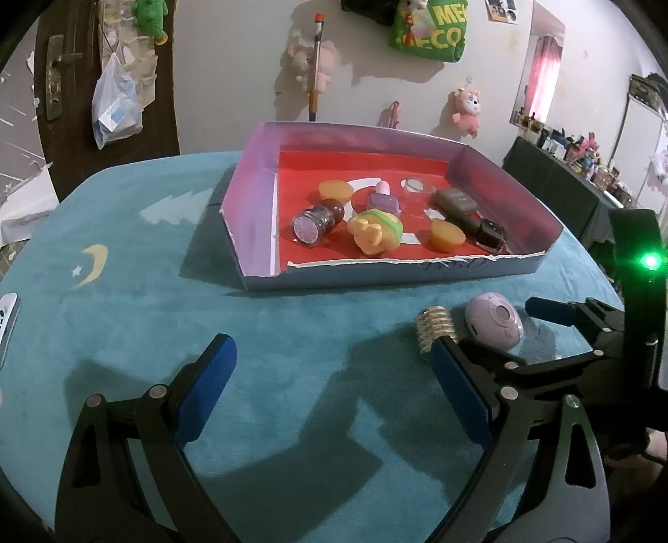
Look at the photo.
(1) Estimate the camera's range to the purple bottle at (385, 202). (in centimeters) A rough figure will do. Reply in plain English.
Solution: Seen from the camera, the purple bottle at (385, 202) lies at a depth of 25cm.
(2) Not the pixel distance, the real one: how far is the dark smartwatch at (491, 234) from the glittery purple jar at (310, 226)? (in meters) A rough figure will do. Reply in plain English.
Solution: The dark smartwatch at (491, 234) and the glittery purple jar at (310, 226) sit about 0.19m from each other.
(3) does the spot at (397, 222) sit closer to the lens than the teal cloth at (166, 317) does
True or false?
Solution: False.
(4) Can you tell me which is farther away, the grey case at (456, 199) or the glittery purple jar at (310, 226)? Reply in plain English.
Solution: In terms of distance to the camera, between the grey case at (456, 199) and the glittery purple jar at (310, 226) the larger belongs to the grey case.
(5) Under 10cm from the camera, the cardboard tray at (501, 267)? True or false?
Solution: False.
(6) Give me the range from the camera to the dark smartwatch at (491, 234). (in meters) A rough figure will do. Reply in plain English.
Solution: The dark smartwatch at (491, 234) sits 0.24m from the camera.
